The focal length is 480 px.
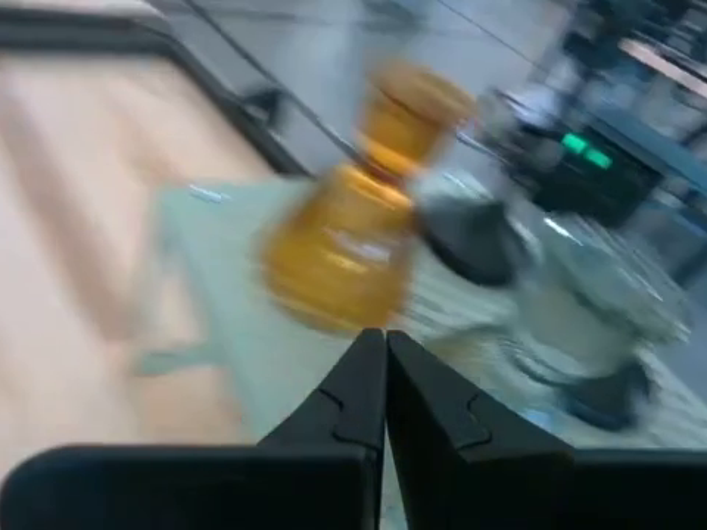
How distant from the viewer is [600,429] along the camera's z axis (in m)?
0.208

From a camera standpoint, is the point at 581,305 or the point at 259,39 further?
the point at 259,39

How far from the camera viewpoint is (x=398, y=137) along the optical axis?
0.536 feet

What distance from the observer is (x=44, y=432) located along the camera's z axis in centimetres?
25.0

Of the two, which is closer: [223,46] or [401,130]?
[401,130]

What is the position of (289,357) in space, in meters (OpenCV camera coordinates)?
(-0.023, 0.033, 0.174)

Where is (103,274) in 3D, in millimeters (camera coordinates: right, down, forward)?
(-176, 7, 334)

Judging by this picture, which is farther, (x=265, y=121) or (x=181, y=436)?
(x=265, y=121)

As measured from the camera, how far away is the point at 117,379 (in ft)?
0.935

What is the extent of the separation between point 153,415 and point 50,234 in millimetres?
164

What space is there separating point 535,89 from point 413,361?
13.232 feet

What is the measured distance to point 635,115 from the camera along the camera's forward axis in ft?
9.903

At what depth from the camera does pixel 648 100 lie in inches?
116.73

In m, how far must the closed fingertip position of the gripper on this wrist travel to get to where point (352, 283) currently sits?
0.080

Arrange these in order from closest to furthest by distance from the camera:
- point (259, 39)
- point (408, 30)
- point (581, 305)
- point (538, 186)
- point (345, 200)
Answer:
1. point (581, 305)
2. point (345, 200)
3. point (538, 186)
4. point (259, 39)
5. point (408, 30)

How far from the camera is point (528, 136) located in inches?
128.30

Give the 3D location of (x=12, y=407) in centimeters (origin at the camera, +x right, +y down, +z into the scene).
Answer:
(-18.4, 7.7, 25.2)

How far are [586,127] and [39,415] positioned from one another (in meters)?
3.001

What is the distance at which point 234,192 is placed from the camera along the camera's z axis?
0.228 m

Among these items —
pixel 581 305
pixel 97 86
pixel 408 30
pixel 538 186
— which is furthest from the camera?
pixel 408 30

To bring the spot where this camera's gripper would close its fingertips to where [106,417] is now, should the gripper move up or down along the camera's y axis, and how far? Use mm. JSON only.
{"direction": "down", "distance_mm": 67}

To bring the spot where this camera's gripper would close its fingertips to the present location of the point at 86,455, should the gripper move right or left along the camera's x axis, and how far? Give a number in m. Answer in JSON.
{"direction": "left", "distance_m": 0.028}

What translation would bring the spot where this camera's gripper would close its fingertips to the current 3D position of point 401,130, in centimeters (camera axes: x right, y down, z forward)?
(0.8, -6.4, 5.2)

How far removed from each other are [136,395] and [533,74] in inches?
165.11

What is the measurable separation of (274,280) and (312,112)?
2.622 metres

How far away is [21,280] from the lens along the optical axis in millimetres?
308

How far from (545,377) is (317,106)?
277.0 centimetres
